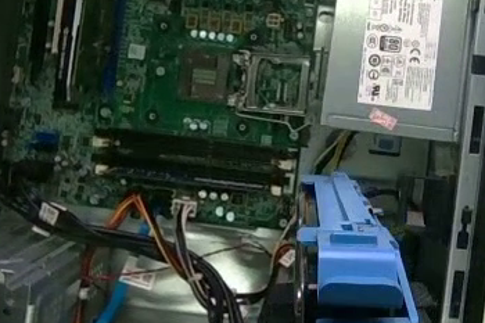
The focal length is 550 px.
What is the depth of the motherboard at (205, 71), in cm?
45.3
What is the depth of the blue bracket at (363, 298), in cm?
12.3
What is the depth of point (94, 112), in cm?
45.0
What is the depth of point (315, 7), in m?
0.455
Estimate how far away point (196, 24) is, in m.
0.446
